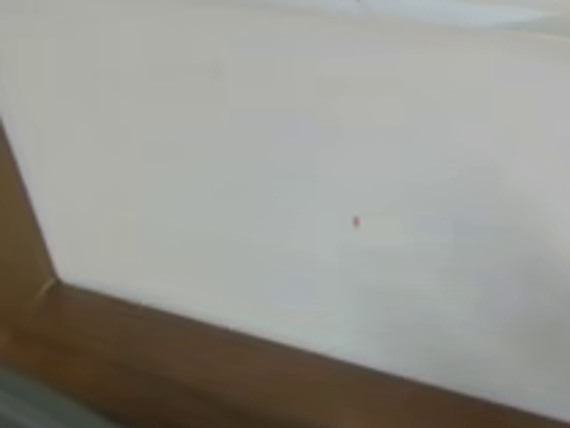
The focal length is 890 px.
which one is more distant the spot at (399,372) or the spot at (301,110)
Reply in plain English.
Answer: Between the spot at (301,110) and the spot at (399,372), the one that lies farther from the camera is the spot at (399,372).
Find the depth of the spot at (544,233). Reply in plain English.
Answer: Measured from the camera, the spot at (544,233) is 63 centimeters away.
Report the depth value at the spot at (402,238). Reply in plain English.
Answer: From the viewpoint of this photo, the spot at (402,238) is 69 centimeters away.
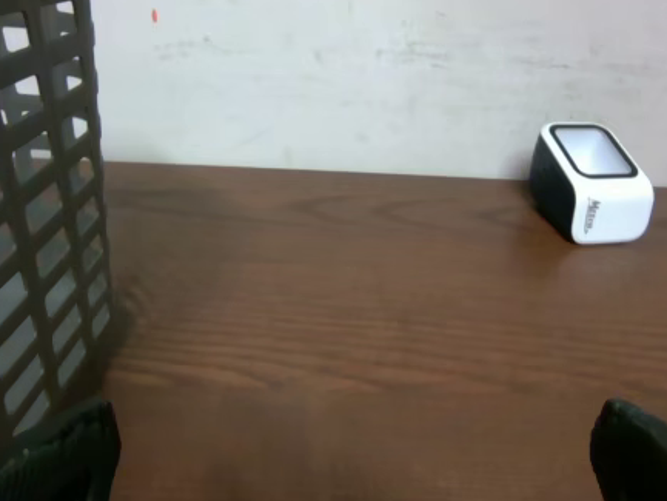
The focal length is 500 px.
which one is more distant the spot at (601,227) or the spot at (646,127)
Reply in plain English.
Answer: Between the spot at (646,127) and the spot at (601,227), the one that lies farther from the camera is the spot at (646,127).
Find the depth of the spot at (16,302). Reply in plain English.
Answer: Measured from the camera, the spot at (16,302) is 22 centimeters away.
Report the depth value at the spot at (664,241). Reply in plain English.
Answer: From the viewpoint of this photo, the spot at (664,241) is 51 centimeters away.
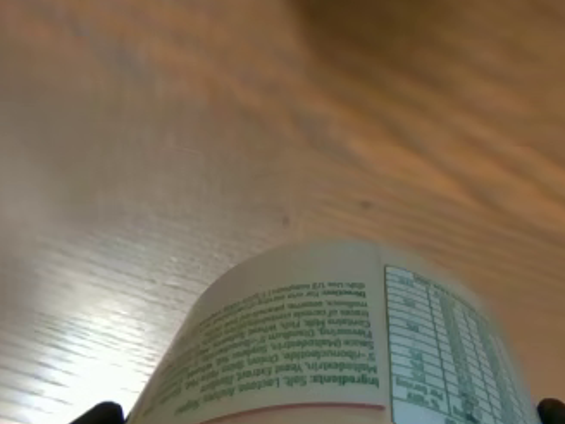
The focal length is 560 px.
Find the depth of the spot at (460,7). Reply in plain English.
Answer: Measured from the camera, the spot at (460,7) is 24 centimeters away.
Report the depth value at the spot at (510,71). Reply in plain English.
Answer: From the viewpoint of this photo, the spot at (510,71) is 25 centimeters away.
